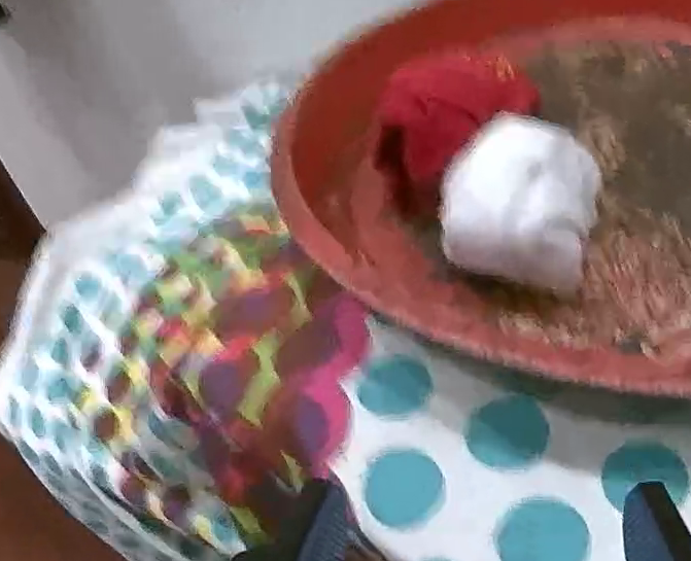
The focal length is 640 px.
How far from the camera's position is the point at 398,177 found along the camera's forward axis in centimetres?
23.9

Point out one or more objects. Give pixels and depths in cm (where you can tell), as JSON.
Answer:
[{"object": "round red tray", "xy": [330, 220]}, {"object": "rolled white cloth", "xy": [520, 205], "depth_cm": 17.8}]

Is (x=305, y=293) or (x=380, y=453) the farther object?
(x=305, y=293)

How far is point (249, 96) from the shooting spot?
0.730 metres

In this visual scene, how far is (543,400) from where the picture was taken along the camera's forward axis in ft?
0.572

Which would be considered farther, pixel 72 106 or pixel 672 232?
pixel 72 106

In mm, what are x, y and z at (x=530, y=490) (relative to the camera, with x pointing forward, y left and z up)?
(156, -48, -56)

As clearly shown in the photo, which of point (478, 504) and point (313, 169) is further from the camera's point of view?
point (313, 169)

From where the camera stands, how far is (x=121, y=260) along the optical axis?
1.605 ft

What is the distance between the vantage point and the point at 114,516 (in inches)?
17.24

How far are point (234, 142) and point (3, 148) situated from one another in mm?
907

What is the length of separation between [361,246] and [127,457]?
0.233 m

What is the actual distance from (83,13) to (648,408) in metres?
0.946

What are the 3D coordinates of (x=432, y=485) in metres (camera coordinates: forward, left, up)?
(0.166, -0.022, -0.056)

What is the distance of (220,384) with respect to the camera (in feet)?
0.715

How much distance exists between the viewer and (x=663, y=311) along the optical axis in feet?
0.604

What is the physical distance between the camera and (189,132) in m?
0.661

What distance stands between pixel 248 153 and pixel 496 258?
0.483 metres
